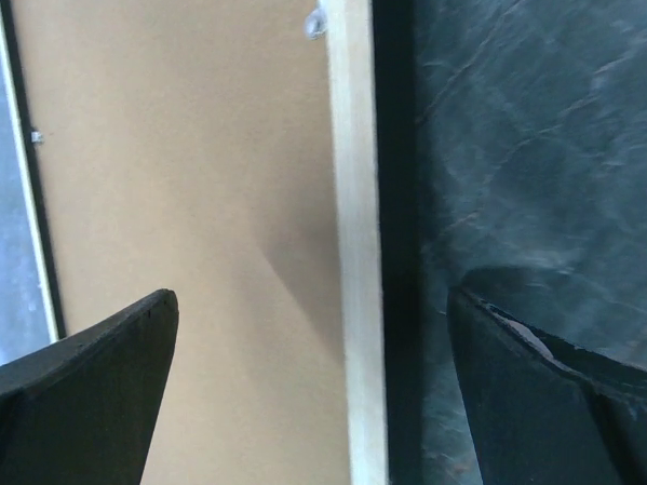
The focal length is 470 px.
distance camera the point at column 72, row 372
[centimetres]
Roughly 8.4 cm from the viewpoint.
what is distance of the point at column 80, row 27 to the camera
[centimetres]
Roughly 28.4 cm from the viewpoint.
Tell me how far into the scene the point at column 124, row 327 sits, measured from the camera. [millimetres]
It's roughly 108 mm from the lens.
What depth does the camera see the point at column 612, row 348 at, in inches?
Depth: 5.0 in.
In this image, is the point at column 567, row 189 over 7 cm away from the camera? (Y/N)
Y
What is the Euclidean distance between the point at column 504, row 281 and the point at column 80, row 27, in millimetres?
My estimate is 288 mm.
